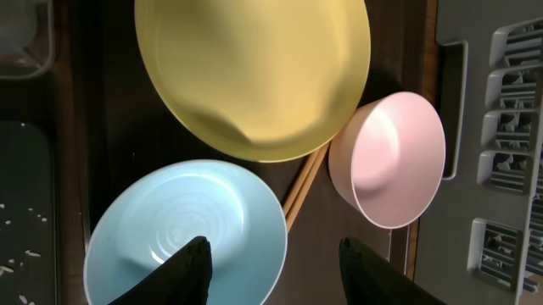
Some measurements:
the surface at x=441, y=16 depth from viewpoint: 304 mm
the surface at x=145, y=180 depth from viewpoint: 148 mm
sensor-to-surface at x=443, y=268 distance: 313 mm
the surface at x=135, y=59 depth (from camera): 179 mm
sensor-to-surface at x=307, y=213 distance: 255 mm
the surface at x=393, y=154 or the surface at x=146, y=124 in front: The surface at x=146, y=124
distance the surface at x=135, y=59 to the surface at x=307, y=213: 185 mm
